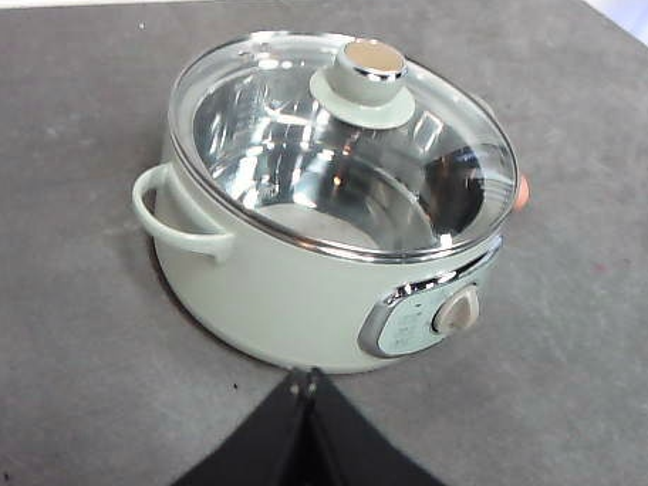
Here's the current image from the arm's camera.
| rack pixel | not in view |
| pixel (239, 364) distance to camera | 17.9 inches |
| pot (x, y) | (323, 202) |
